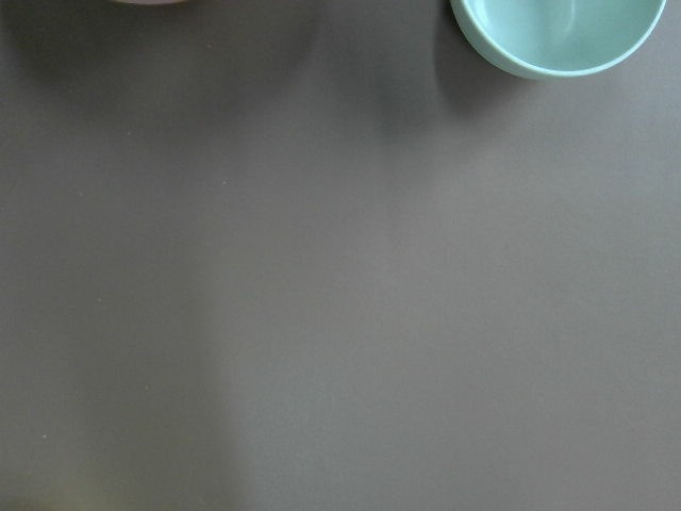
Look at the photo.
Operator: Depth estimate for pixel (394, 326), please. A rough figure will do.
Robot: 0.34 m or so.
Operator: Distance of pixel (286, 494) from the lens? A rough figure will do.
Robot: The depth is 0.34 m.
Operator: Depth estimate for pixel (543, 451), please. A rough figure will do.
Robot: It's 0.36 m away.
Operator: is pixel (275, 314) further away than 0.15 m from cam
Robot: Yes
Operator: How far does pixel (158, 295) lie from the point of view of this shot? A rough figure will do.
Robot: Approximately 0.32 m.
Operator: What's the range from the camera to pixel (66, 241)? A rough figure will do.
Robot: Pixel (66, 241) sits about 0.31 m away.
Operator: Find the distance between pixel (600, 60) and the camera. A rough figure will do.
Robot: 0.30 m from the camera.
